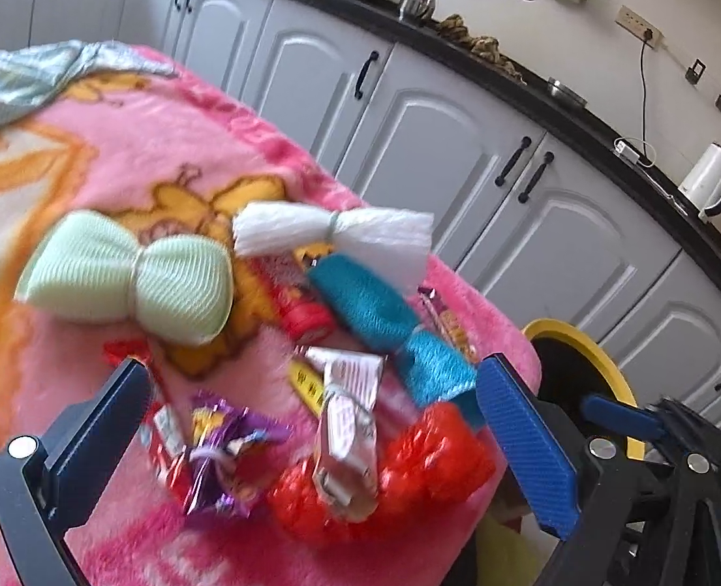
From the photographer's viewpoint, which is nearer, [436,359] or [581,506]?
[581,506]

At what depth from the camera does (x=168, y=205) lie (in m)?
0.305

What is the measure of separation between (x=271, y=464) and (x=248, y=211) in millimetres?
166

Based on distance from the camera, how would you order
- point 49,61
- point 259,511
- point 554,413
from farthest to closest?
point 49,61, point 259,511, point 554,413

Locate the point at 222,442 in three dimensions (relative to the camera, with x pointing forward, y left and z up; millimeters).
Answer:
(175, 63, -73)

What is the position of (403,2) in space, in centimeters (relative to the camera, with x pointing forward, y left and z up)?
(98.0, -16.0, 86.5)

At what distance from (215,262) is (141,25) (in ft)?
5.033

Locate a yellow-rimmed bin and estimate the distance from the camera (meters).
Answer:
(589, 362), 0.560 meters

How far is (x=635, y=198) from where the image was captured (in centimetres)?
66.2

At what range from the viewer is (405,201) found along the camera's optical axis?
37.63 inches

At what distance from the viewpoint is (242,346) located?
0.250 m

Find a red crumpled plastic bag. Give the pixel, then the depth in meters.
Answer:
[413,461], 0.186 meters

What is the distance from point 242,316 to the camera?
266 mm

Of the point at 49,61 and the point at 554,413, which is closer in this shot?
the point at 554,413

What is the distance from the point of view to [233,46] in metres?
0.994

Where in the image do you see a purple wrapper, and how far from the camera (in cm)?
[224, 447], 17.0 cm

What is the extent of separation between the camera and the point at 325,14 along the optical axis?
823 millimetres

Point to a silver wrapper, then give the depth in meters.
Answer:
[347,428], 0.177 meters

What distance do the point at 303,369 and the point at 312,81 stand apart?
0.911 meters

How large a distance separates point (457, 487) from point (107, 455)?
165 millimetres

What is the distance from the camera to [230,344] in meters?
0.247
